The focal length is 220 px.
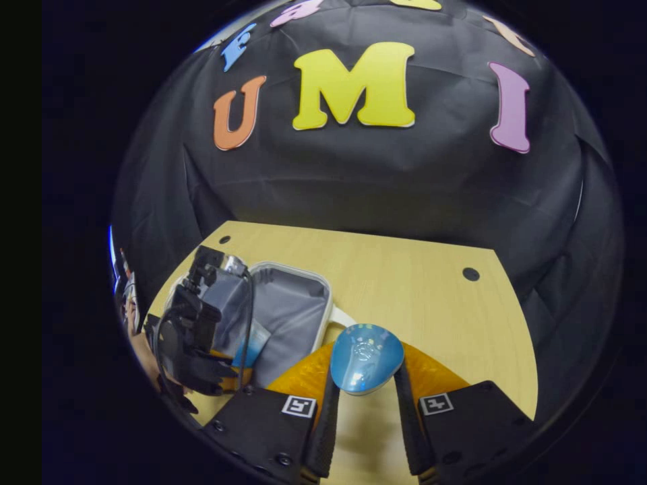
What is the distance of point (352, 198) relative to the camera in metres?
0.672

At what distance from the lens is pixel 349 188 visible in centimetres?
65.5

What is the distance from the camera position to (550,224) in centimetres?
48.5

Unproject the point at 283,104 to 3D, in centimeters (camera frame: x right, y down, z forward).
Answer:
(-14.2, -46.8, 53.5)

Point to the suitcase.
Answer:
(288, 310)

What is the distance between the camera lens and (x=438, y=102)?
419mm

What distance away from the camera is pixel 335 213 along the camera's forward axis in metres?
0.719

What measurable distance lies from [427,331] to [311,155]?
0.608 m

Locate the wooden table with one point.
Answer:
(419, 290)

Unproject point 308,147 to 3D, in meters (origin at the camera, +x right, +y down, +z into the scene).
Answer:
(-0.055, -0.322, 0.606)

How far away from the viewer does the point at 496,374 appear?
24.2 cm

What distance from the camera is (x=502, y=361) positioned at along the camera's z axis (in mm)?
262

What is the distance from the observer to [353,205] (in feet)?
2.248

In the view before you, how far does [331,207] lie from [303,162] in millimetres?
188
